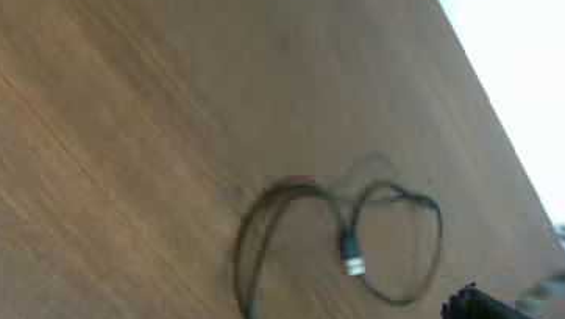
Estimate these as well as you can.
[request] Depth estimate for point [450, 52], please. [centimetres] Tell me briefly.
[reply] The camera is 63.5 centimeters from point [450, 52].
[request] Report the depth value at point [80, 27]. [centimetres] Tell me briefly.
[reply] Maybe 27.7 centimeters.
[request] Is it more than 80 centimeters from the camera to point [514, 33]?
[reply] no
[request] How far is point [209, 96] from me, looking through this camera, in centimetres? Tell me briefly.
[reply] It's about 34.5 centimeters away.
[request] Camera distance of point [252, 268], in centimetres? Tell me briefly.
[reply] 35.4 centimeters, roughly.
